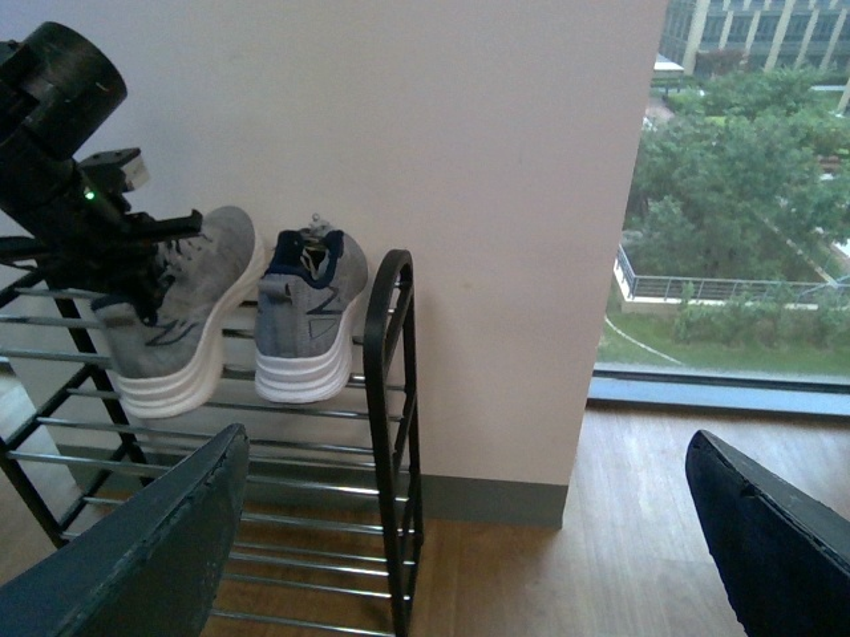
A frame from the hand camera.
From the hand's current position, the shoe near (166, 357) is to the left.
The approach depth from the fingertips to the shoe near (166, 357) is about 27.3 cm.
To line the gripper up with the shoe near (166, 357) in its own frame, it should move 21.5 cm to the left and 16.3 cm down.
